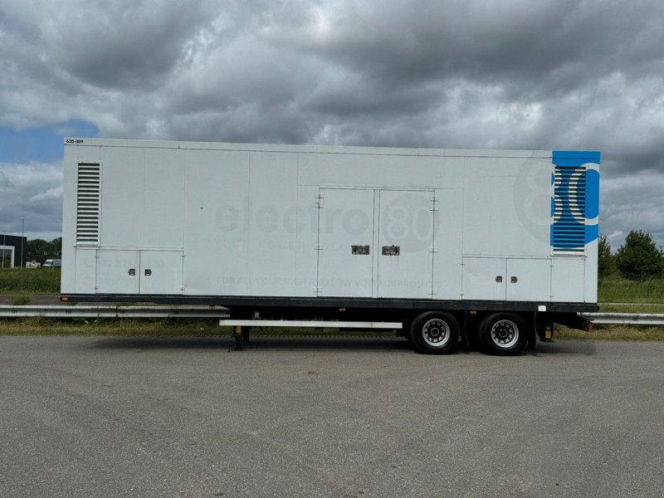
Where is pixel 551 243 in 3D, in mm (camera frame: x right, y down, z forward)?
(4061, -100, 10219)

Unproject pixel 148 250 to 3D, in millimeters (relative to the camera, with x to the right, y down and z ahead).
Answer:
(-3356, 23, 10086)

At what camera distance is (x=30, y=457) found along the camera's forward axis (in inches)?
184

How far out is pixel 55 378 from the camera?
775cm

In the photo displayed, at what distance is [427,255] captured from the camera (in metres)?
10.2

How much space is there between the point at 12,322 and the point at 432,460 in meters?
12.4

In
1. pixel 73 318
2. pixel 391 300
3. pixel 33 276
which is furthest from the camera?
pixel 33 276

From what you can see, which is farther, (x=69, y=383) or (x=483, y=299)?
(x=483, y=299)

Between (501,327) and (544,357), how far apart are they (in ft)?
3.17

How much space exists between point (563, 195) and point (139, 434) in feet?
27.5

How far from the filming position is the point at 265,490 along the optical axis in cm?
408

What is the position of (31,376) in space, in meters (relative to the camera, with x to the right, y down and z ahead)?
(-4.25, 1.81, 7.83)

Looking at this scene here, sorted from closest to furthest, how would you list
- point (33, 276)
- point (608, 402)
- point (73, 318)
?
point (608, 402) < point (73, 318) < point (33, 276)

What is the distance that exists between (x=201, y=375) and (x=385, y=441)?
148 inches

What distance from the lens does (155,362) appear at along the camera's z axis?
30.0 feet

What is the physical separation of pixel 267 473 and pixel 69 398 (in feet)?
11.3

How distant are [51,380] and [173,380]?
5.44ft

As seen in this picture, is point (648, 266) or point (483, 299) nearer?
point (483, 299)

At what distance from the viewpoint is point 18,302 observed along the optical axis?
15.3m

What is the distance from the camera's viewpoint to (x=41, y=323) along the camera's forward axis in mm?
13445

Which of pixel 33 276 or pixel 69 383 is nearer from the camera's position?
pixel 69 383

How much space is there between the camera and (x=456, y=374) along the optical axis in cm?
841

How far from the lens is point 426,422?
580 cm
